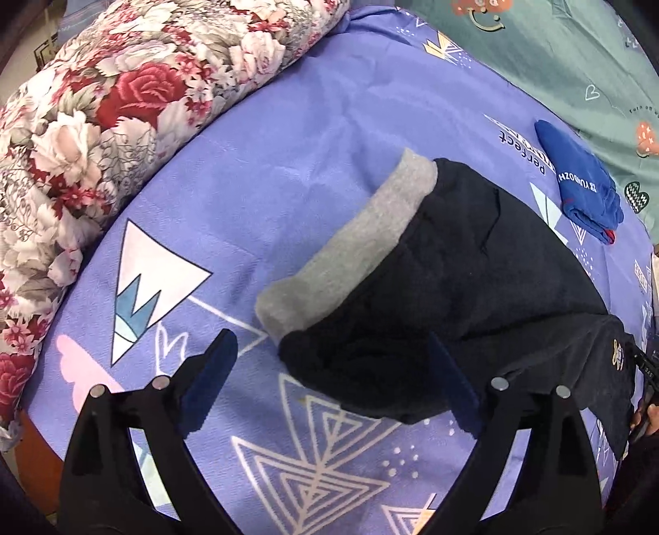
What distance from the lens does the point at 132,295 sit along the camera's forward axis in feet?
0.478

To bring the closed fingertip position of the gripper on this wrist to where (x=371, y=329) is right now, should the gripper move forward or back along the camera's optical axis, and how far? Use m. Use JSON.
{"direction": "forward", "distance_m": 0.023}

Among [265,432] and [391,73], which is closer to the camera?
[265,432]

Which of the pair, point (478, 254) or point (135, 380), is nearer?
point (135, 380)

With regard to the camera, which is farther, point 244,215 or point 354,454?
point 244,215

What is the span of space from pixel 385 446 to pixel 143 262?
219 millimetres

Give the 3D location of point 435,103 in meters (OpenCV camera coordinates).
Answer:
(0.145, -0.217, 0.275)

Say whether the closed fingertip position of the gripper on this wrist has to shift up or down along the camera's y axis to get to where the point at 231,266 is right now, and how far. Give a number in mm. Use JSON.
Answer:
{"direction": "up", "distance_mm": 32}

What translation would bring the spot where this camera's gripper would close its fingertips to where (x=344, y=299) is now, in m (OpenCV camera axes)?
(0.010, -0.012, 0.026)

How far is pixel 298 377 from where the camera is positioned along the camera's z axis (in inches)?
5.42

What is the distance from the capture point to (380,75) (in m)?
0.285

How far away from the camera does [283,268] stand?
0.180m

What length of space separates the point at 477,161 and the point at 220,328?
0.319 meters

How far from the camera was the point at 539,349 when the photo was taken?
15.2 cm

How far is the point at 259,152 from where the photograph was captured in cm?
21.7

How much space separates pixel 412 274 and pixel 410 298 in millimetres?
17

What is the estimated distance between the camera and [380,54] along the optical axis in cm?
30.1

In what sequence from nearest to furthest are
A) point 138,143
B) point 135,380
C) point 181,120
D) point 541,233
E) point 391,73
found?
point 135,380 < point 138,143 < point 181,120 < point 541,233 < point 391,73

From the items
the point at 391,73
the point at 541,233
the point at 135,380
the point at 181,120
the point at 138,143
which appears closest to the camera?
the point at 135,380

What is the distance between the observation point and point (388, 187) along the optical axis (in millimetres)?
188

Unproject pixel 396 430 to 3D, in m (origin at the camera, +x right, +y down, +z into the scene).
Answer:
(0.045, 0.115, 0.140)

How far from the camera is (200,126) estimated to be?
7.93 inches

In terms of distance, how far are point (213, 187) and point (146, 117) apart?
89mm

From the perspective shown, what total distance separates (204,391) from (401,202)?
0.174 m

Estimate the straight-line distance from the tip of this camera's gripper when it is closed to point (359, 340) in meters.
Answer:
0.030

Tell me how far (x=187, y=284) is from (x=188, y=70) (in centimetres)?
18.8

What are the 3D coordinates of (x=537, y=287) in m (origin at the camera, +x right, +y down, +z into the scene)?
(0.197, 0.024, 0.180)
